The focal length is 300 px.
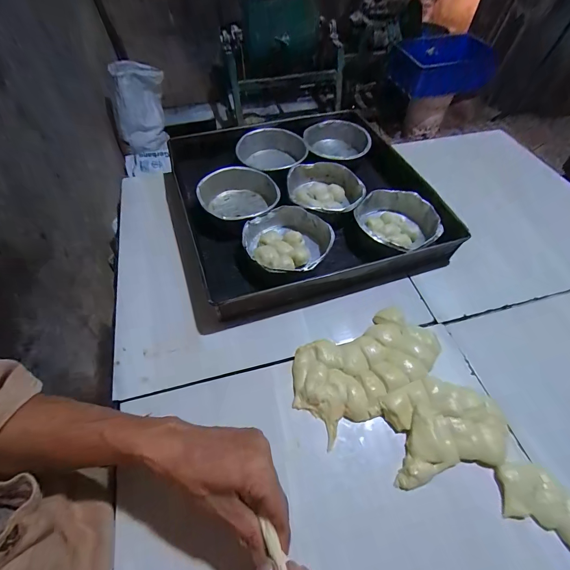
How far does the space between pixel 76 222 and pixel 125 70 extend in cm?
104.4

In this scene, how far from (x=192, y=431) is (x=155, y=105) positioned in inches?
82.27

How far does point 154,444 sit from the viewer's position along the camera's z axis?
0.274 m

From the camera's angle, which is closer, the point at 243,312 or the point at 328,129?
the point at 243,312

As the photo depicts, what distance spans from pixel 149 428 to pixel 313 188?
20.56 inches

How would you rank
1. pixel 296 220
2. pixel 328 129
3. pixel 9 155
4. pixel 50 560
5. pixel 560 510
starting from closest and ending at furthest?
1. pixel 50 560
2. pixel 560 510
3. pixel 296 220
4. pixel 328 129
5. pixel 9 155

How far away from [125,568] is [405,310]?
0.519 meters

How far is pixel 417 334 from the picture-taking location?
18.19 inches

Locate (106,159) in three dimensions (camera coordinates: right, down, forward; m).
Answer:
(-0.757, -0.531, 1.279)

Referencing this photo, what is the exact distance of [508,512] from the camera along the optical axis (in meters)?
0.346

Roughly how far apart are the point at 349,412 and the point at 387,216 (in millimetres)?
384

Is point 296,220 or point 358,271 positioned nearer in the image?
point 358,271

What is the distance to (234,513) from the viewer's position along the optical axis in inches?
10.32

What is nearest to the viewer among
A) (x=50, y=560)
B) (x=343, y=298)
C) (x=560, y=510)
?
(x=50, y=560)

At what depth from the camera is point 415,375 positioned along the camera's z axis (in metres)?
0.425

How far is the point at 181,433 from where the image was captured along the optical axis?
285 mm

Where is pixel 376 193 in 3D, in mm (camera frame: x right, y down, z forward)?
(184, -184, 610)

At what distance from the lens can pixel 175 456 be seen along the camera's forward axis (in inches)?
10.50

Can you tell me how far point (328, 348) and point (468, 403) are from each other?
0.196 m

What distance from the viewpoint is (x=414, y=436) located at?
1.241 feet

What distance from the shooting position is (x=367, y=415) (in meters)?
0.402

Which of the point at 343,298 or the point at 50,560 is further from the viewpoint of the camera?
the point at 343,298

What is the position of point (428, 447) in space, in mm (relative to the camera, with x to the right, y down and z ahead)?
(176, 200, 372)
